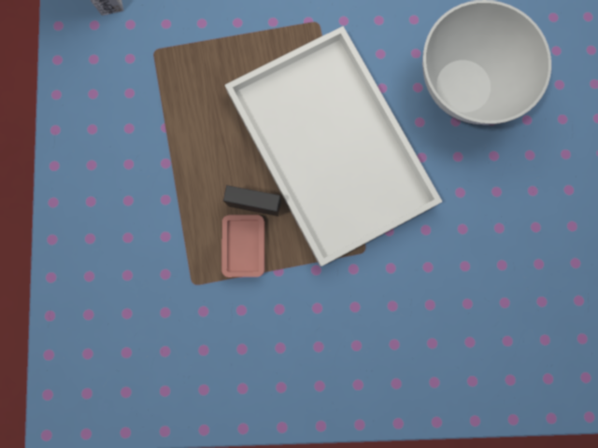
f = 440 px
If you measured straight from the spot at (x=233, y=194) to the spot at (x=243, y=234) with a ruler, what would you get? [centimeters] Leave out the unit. 6.3
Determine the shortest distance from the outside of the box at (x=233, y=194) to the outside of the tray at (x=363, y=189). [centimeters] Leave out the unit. 0.5
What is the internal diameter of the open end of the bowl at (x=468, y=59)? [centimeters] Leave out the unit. 14.5
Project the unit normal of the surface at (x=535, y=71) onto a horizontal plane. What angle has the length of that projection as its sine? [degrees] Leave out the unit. 69
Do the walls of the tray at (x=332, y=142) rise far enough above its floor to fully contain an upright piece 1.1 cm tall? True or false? True
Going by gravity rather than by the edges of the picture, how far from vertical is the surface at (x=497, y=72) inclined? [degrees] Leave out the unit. 34
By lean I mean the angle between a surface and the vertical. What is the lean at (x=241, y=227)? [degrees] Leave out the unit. 90
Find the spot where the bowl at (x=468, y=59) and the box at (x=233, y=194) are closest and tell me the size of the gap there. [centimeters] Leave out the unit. 21.5
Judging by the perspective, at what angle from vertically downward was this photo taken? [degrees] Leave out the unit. 6
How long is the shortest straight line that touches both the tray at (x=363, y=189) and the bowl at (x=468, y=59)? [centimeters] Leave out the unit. 5.0
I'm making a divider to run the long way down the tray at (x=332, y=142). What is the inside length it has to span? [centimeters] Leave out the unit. 24.6
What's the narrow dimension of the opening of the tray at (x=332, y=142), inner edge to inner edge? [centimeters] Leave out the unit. 15.7
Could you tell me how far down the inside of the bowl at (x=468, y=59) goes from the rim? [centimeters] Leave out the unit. 7.2
